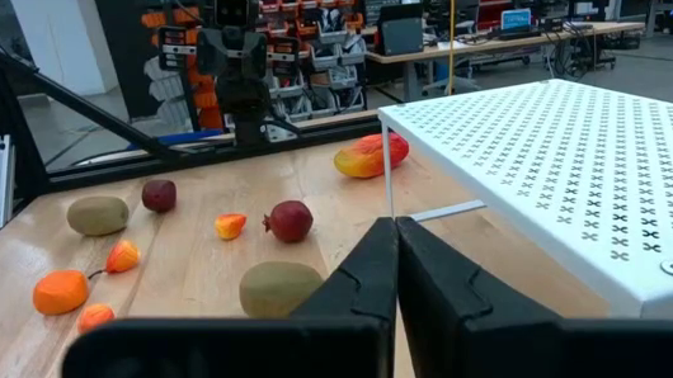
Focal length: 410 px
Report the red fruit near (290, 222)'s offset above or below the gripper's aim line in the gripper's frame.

It's 16.3 centimetres down.

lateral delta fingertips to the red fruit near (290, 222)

Approximately 8.0 centimetres left.

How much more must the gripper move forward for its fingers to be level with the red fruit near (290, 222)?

30.3 centimetres from the fingertips.

